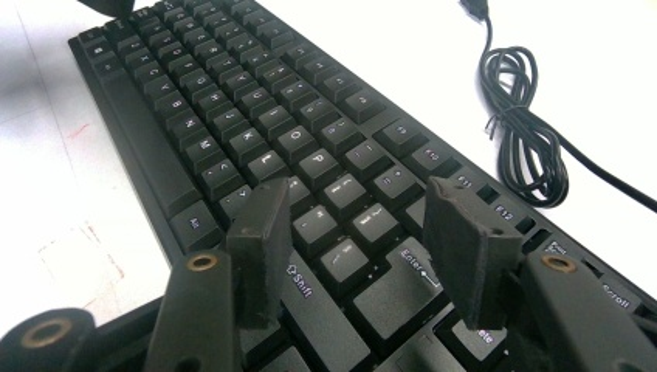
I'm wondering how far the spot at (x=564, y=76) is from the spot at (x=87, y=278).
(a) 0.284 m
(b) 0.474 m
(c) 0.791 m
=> a
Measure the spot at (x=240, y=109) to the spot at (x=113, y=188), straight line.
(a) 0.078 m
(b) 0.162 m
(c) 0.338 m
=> a
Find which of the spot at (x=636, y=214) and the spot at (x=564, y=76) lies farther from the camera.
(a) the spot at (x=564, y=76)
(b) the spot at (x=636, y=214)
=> a
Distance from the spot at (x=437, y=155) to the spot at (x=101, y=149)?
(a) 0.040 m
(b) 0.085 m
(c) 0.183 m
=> c
